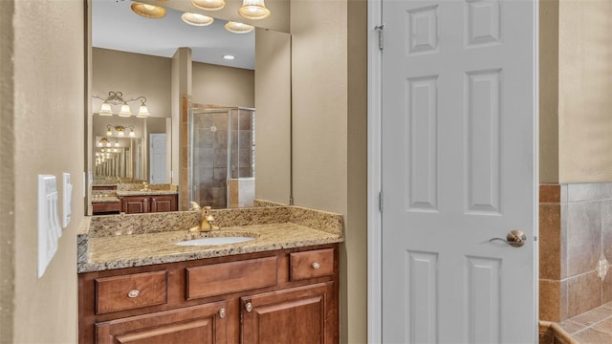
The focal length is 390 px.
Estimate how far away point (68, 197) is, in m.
0.802
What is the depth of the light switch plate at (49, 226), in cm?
50.2
